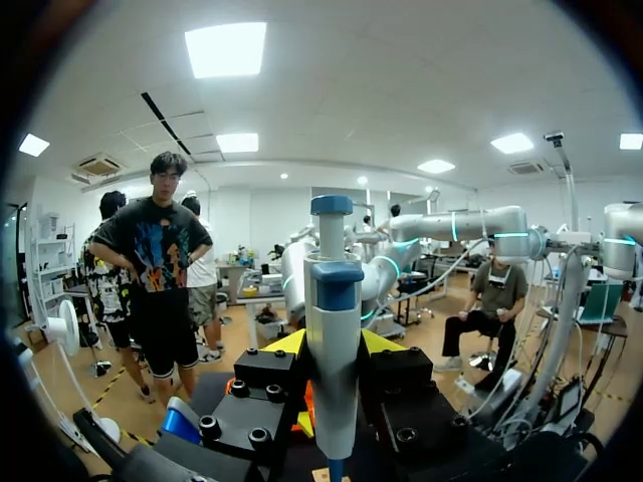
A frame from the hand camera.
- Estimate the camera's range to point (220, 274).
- 361.2 cm, roughly.
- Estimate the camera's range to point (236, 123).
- 206.3 cm, roughly.
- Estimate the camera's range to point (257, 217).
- 488.8 cm, roughly.
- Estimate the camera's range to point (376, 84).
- 152.5 cm, roughly.
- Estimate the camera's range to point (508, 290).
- 127.2 cm, roughly.
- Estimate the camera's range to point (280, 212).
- 509.0 cm, roughly.
